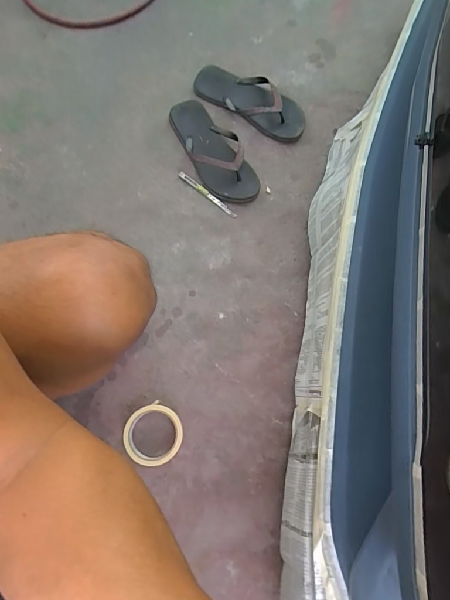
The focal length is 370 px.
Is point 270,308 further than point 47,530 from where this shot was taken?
Yes

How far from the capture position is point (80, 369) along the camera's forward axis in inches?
13.73

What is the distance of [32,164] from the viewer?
30.42 inches

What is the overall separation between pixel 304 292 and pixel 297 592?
45.7 centimetres

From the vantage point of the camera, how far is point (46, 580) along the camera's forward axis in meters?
0.200

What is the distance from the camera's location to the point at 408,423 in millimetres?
281

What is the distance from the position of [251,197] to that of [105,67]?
0.451 metres

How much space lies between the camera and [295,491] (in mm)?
520

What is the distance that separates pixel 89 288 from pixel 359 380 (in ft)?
1.064

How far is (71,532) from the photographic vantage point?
208 mm

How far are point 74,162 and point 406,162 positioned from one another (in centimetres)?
66.9

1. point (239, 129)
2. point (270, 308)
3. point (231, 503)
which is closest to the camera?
point (231, 503)

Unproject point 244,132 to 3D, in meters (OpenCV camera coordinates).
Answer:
(0.041, -0.359, 0.791)

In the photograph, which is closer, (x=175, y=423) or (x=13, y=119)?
(x=175, y=423)

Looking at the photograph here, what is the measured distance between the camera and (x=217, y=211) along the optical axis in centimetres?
75.5

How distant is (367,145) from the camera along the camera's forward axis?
575 mm

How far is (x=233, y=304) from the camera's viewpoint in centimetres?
70.6

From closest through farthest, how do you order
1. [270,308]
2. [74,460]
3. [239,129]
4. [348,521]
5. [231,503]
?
1. [74,460]
2. [348,521]
3. [231,503]
4. [270,308]
5. [239,129]

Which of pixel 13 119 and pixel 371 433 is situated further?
pixel 13 119

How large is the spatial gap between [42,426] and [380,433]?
0.352 meters

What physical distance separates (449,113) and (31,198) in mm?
738

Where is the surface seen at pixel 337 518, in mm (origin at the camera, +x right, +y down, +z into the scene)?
(127, 247, 418)

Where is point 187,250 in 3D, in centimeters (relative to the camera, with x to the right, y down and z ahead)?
(-7.4, -9.8, 73.3)
